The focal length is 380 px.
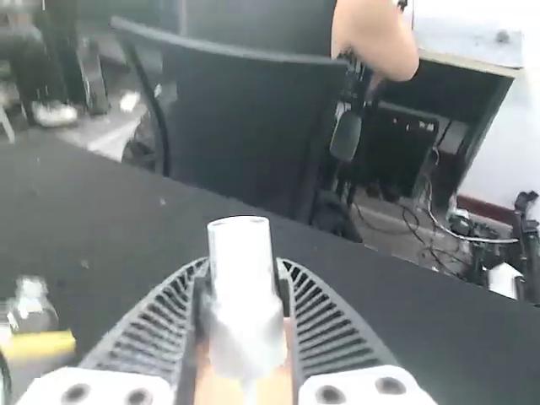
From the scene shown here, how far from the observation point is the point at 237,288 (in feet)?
0.381

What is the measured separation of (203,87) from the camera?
679 mm

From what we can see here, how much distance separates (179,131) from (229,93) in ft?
0.498

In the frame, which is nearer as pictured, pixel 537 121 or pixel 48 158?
pixel 48 158

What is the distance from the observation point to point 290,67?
2.016 feet

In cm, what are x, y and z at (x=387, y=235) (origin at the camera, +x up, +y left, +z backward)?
(-14.6, -48.1, -150.5)

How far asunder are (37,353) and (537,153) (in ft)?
5.765

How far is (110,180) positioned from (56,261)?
6.51 inches

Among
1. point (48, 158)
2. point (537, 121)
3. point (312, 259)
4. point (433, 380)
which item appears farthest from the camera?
point (537, 121)

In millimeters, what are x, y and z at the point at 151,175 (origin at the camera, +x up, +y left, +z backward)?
(37, 185, -625)

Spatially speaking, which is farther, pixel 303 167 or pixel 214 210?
pixel 303 167

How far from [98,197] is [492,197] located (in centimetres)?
161.6

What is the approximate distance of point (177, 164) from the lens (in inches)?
32.25

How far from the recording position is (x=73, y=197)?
1.897ft

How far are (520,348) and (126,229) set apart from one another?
1.628 feet

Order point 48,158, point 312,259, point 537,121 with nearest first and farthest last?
point 312,259 → point 48,158 → point 537,121

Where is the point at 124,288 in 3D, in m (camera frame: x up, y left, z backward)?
(-0.107, 0.167, -0.455)

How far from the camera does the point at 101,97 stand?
7.030 feet

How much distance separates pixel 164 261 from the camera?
490 millimetres

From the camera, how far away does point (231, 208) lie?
570 mm

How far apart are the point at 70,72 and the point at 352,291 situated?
2068 mm

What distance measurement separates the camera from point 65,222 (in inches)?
21.13

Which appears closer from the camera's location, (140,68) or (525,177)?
(140,68)
